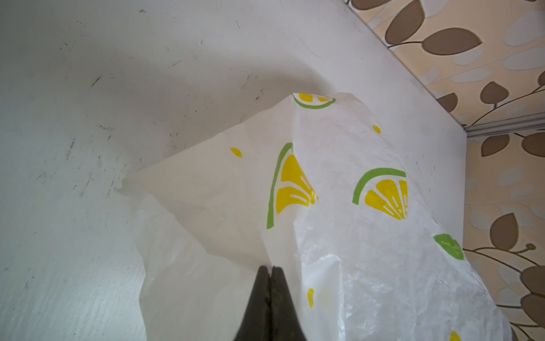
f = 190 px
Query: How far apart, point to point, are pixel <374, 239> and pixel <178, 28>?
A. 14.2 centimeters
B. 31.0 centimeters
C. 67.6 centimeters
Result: B.
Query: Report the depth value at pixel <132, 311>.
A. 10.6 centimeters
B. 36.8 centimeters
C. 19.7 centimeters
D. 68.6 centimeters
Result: C.
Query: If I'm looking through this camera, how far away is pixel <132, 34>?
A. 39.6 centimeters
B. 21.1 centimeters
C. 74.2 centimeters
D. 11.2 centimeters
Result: B.
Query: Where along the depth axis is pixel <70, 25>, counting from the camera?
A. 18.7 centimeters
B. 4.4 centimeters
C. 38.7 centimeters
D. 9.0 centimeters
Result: A.
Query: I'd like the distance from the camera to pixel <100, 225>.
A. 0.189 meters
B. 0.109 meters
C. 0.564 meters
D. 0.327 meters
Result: A.
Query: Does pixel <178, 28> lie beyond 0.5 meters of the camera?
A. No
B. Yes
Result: A.
